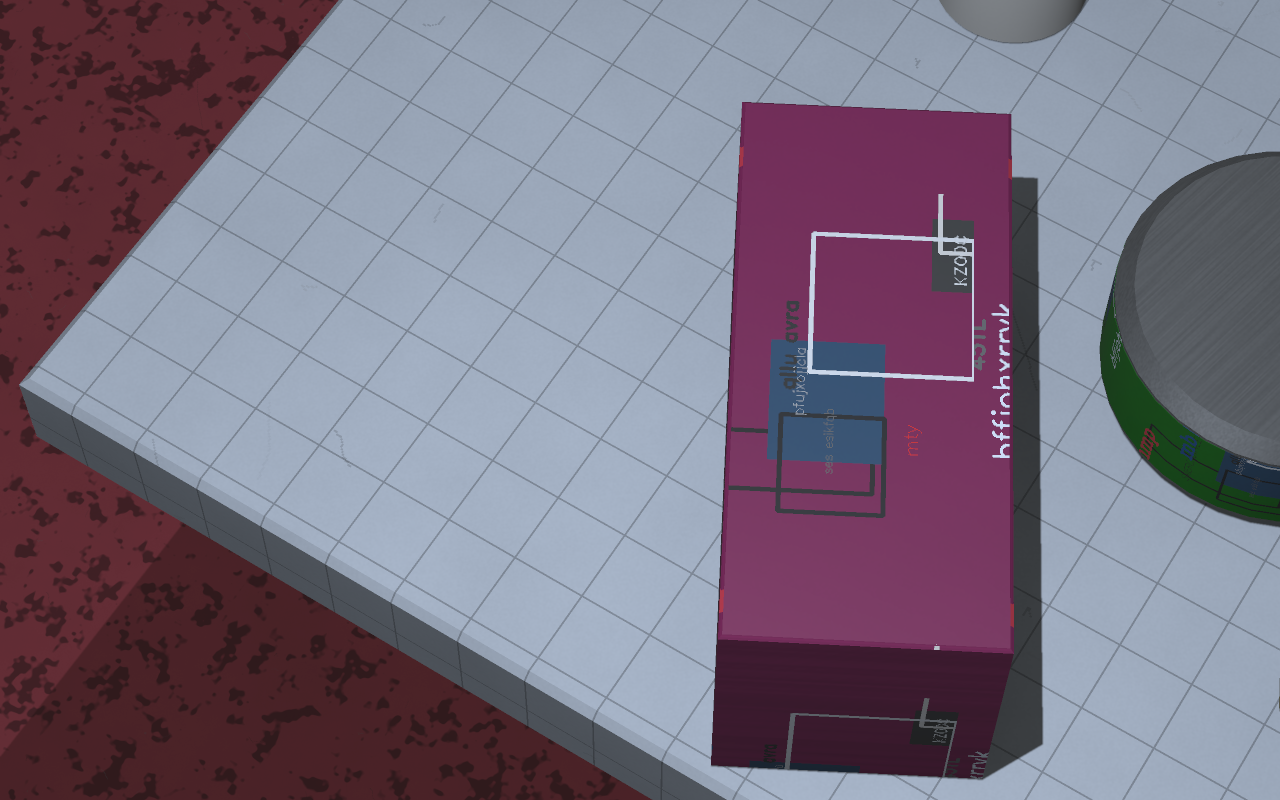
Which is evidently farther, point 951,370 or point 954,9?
point 954,9

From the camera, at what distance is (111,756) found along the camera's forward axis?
5.549 ft

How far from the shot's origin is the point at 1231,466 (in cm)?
71.6

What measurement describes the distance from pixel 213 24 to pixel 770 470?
1.311 metres

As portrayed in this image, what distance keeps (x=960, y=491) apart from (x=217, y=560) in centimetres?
112.7

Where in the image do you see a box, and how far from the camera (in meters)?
(867, 443), 0.669 meters

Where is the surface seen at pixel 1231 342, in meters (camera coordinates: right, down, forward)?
(0.134, -0.013, 0.720)

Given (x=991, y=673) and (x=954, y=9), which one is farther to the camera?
(x=954, y=9)

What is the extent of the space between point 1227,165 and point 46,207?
1217 millimetres

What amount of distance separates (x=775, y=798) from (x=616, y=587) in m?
0.063

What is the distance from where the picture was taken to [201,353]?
75.8 centimetres

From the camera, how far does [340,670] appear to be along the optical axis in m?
1.716

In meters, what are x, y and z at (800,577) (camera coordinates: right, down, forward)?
(0.033, 0.037, 0.654)

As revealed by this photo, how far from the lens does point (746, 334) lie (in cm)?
68.1

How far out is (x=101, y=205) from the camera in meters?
1.859

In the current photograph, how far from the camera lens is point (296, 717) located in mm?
1702

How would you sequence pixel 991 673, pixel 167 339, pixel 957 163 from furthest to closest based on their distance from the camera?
1. pixel 167 339
2. pixel 957 163
3. pixel 991 673

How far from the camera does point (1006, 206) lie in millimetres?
697
